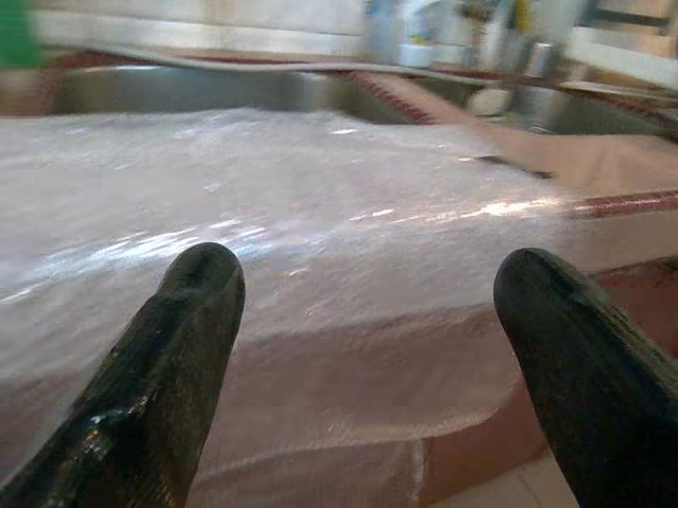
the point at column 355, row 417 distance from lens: 41 centimetres.
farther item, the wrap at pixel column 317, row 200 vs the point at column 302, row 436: The point at column 302, row 436.
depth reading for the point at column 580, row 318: 7 centimetres.
